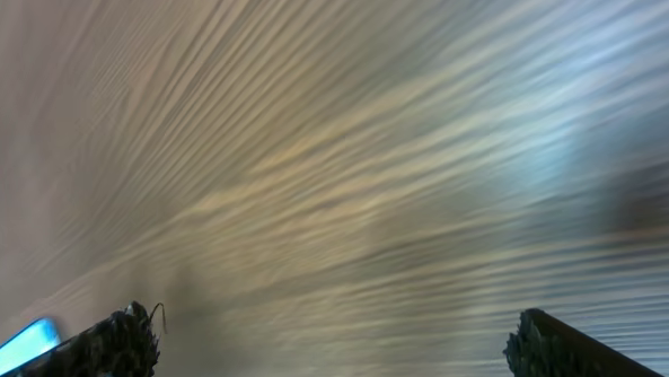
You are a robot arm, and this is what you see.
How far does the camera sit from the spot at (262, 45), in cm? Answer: 22.2 centimetres
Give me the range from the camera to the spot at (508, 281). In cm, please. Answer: 15.4 centimetres
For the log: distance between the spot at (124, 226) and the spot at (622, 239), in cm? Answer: 36.9 centimetres
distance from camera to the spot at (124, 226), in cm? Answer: 34.3 centimetres
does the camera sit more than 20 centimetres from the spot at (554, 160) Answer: no
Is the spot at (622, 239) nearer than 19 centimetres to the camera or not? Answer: yes
